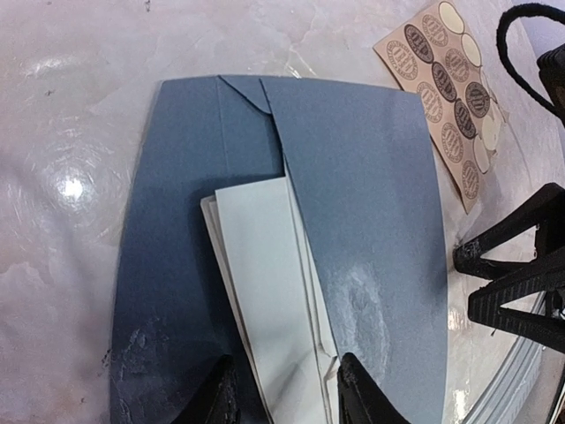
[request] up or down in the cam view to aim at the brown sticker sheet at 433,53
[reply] up
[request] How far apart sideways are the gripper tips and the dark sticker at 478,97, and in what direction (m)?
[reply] right by 0.140
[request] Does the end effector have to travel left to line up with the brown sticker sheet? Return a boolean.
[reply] False
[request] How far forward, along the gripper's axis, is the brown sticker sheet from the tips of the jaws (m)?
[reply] 0.127
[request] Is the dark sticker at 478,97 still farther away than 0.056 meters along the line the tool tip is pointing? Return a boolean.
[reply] True
